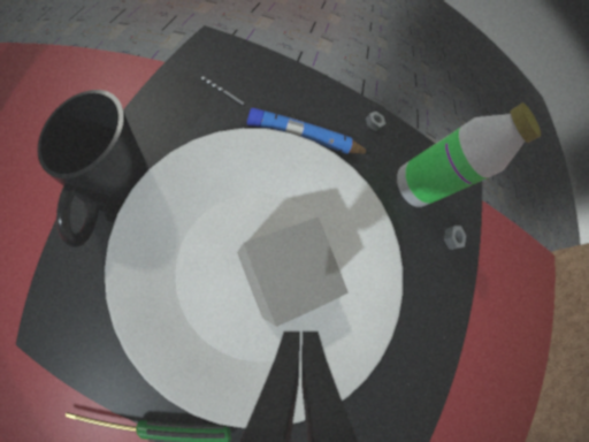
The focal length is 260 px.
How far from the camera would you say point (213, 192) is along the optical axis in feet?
0.69

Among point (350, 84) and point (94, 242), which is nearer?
point (94, 242)

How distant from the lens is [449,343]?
0.25m

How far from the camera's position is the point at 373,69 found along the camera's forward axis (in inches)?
55.73

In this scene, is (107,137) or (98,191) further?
(107,137)

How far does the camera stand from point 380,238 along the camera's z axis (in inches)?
9.16

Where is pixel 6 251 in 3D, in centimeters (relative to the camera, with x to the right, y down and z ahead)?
(-27.2, 2.9, 14.1)

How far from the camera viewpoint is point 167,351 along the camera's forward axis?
0.538 ft

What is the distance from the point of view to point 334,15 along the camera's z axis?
1487 mm

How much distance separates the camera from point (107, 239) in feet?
0.59

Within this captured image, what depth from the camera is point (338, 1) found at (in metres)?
1.57

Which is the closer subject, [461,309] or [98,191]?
[98,191]

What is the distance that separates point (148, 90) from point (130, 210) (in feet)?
0.45

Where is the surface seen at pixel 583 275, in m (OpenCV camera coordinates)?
(0.622, 0.117, 0.312)

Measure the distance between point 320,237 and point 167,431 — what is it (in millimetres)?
194

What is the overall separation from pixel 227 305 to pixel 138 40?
4.998 feet

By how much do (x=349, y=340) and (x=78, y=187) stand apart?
9.35 inches
